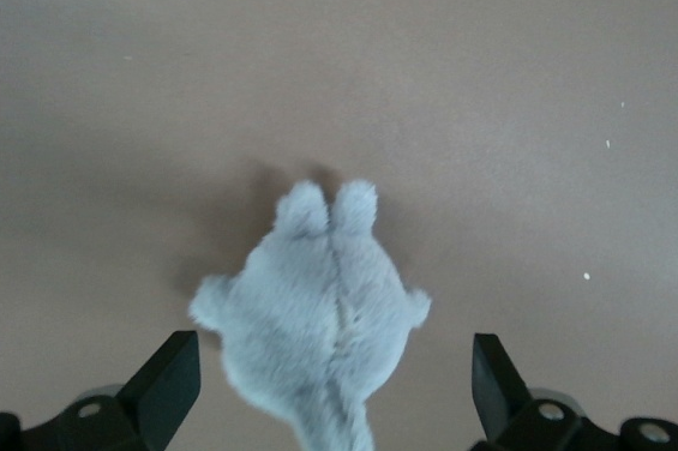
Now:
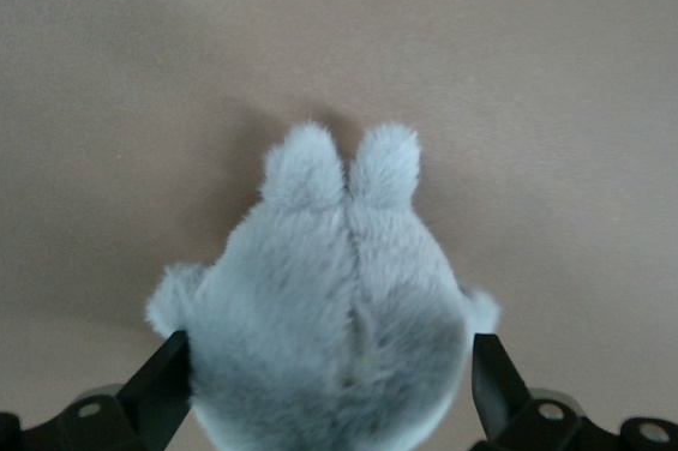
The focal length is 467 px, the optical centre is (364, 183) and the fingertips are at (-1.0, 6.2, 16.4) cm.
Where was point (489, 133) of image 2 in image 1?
[427, 180]
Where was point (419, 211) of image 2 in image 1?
[377, 236]
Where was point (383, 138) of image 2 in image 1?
[353, 190]
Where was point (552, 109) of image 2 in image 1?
[473, 163]
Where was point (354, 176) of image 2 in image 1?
[334, 215]
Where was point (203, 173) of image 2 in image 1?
[226, 207]
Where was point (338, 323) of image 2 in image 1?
[329, 308]
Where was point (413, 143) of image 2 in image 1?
[372, 193]
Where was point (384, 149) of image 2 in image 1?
[354, 197]
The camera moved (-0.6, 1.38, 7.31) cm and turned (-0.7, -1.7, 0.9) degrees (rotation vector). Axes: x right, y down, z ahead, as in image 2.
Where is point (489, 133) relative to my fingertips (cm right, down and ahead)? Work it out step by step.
In image 1: (427, 180)
Lens distortion: small
Without the rotation = (427, 180) rotated by (0.7, 1.7, -0.9) degrees = (441, 173)
Disparity in x = 441 − 489 = -48 px
Pixels from centre = 441 − 364 = 77 px
Depth = (focal length × move right − pixels from centre × move ahead) ÷ disparity = (467 × (-0.6) − 77 × 7.31) ÷ (-48) = (-280.2 − 562.87) ÷ (-48) = -843.07 ÷ (-48) = 17.6 cm
Right of the camera = (x − centre x) × depth ÷ focal length = (489 − 364) × 17.6 ÷ 467 = 4.7 cm
Down from the camera = (y − centre y) × depth ÷ focal length = (133 − 183) × 17.6 ÷ 467 = -1.9 cm
From the fingertips = (right, down, depth) − fingertips = (4.7, -1.9, 17.6) − (-1.0, 6.2, 16.4) = (5.7, -8.1, 1.2) cm
Between the fingers? no
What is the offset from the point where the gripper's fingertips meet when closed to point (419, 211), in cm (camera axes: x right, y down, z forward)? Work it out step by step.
In image 1: (377, 236)
Lens distortion: small
Without the rotation = (377, 236) rotated by (0.7, 1.7, -0.9) degrees = (392, 230)
Disparity in x = 392 − 419 = -27 px
Pixels from centre = 392 − 364 = 28 px
Depth = (focal length × move right − pixels from centre × move ahead) ÷ disparity = (467 × (-0.6) − 28 × 7.31) ÷ (-27) = (-280.2 − 204.68) ÷ (-27) = -484.88 ÷ (-27) = 18.0 cm
Right of the camera = (x − centre x) × depth ÷ focal length = (419 − 364) × 18.0 ÷ 467 = 2.1 cm
Down from the camera = (y − centre y) × depth ÷ focal length = (211 − 183) × 18.0 ÷ 467 = 1.1 cm
From the fingertips = (right, down, depth) − fingertips = (2.1, 1.1, 18.0) − (-1.0, 6.2, 16.4) = (3.1, -5.1, 1.6) cm
Between the fingers? no
